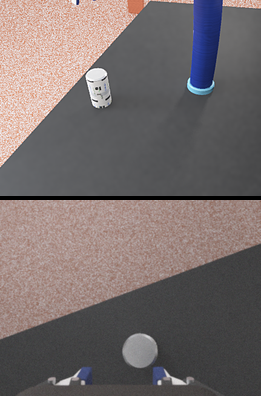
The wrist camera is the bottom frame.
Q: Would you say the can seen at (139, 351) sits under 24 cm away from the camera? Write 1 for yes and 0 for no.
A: 0
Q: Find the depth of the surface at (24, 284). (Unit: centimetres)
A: Close to 149.7 cm.
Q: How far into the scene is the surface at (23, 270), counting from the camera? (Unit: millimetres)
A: The depth is 1525 mm.
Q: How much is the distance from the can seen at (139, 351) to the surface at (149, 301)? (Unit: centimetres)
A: It's about 17.1 cm.
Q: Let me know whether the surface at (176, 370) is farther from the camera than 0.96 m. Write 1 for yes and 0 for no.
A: 0
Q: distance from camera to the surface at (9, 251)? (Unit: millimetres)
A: Somewhere near 1578 mm.
